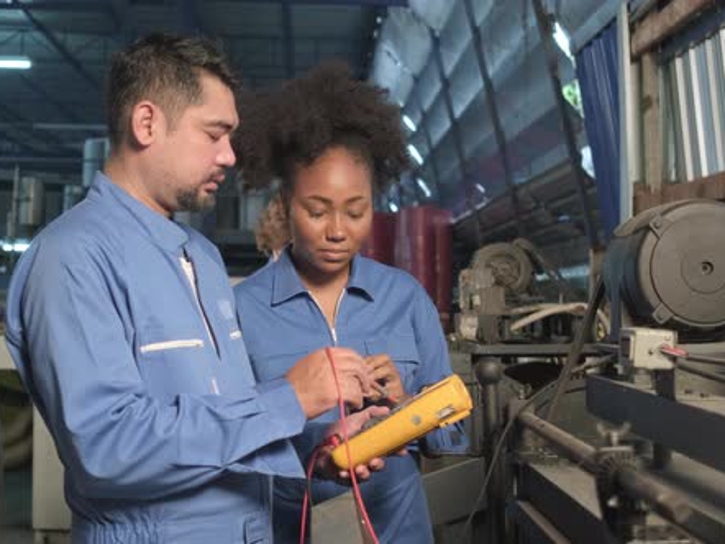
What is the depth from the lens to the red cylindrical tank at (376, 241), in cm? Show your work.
Edges: (383, 211), (377, 261)
True size parallel to the image plane: about 32.4 cm
Apparent size = sqrt((383 - 377)^2 + (261 - 211)^2) = 50 px
Focal length: about 850 px
Depth = focal length * true size / apparent size = 850 * 32.4 / 50 = 550.8 cm
